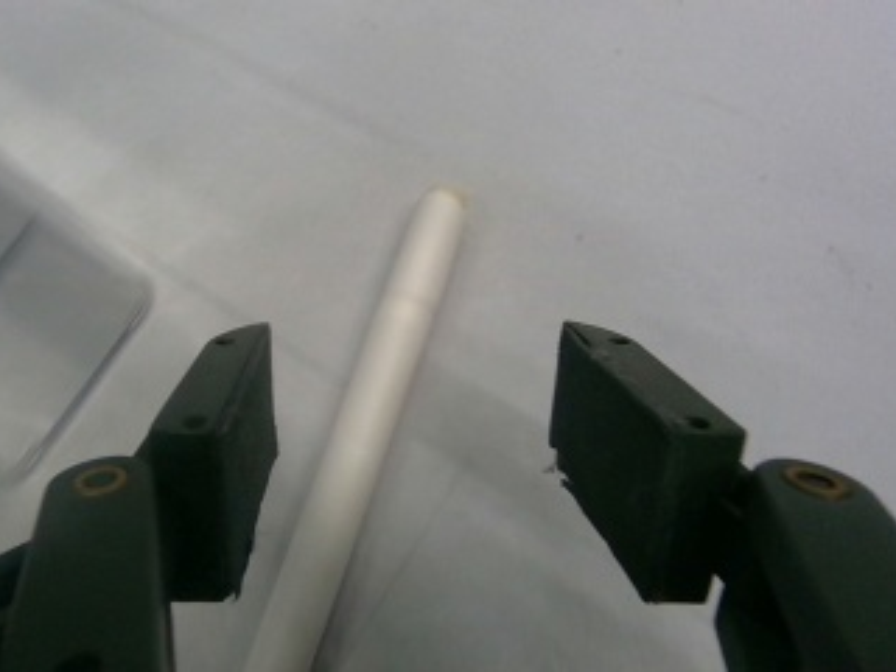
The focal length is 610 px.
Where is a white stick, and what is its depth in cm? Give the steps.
Location: (334, 508)
Endpoints: (335, 425), (388, 445)
Span in the image = √((388 - 335)² + (445 - 425)²) = 57 px
Real span ≈ 1.3 cm
Distance = focal length · real span / span in the image = 610 · 1.3 / 57 = 13.9 cm
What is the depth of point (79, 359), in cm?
15.0
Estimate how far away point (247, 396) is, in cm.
8.3
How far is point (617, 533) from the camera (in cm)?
8.0
